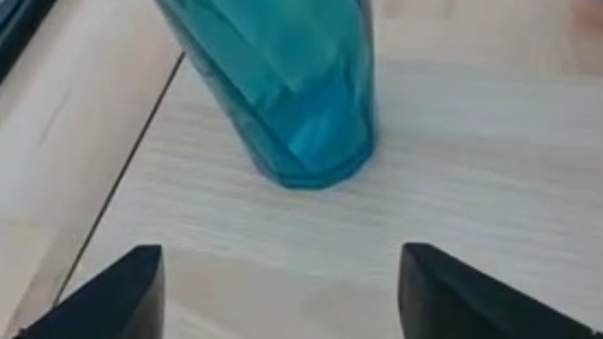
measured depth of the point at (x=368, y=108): 31 cm
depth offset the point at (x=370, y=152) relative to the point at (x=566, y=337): 25 cm
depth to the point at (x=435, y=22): 44 cm
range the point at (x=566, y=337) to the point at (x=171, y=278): 25 cm
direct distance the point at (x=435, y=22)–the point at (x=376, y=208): 17 cm
